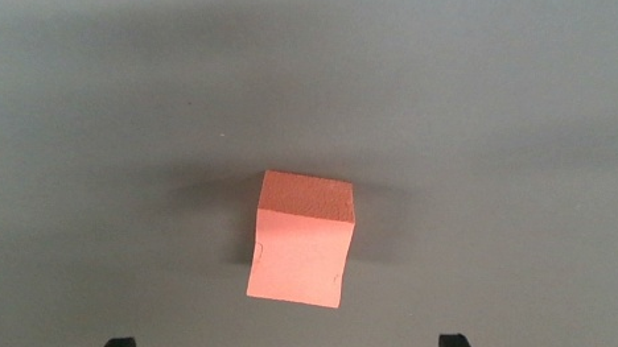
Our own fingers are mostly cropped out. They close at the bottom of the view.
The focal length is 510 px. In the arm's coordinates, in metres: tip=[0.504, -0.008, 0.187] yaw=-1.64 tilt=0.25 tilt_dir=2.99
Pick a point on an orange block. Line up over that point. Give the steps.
Orange block: at (307, 213)
Going straight down, the gripper lands at: (309, 144)
Gap right in the image ≈ 0.000 m
Gap up in the image ≈ -0.024 m
Image right, in the arm's axes = (cos(yaw), sin(yaw)) = (cos(-1.64), sin(-1.64)) = (-0.069, -0.998)
Image up, in the arm's axes = (-sin(yaw), cos(yaw)) = (0.998, -0.069)
Move = gap right × image right + gap up × image up = 0.000 × (-0.069, -0.998) + (-0.024) × (0.998, -0.069) = (-0.024, 0.002) m
Goal = tip + move = (0.504, -0.008) + (-0.024, 0.002) = (0.480, -0.006) m
Distance to move = √((-0.024)² + 0.002²) = 0.024 m
Lined up to begin with (within 0.02 m)? 0.024 ≥ 0.02, so no
